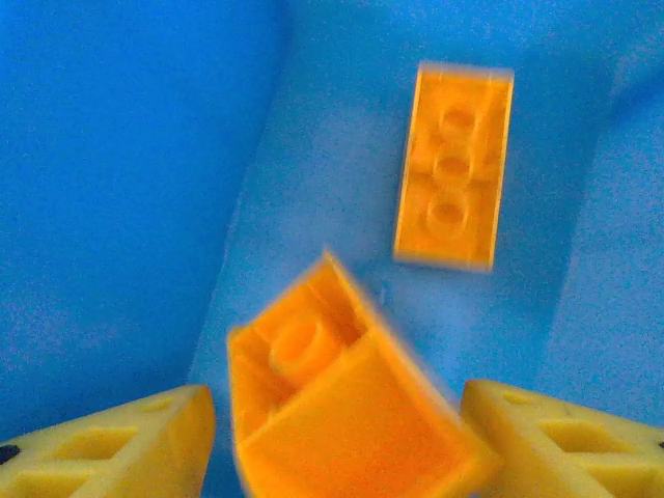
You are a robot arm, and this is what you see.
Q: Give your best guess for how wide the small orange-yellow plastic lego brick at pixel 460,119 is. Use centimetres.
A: 3.2
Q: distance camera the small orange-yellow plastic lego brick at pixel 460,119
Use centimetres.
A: 13.4
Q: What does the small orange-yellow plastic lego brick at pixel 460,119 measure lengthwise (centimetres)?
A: 6.6
